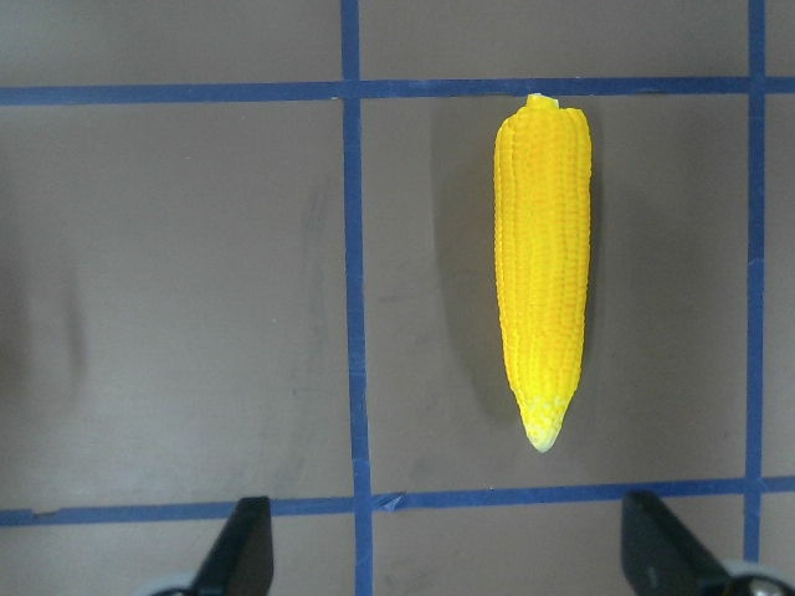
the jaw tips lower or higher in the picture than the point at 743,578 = higher
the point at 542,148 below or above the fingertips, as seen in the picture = above
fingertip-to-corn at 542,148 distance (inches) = 7.6
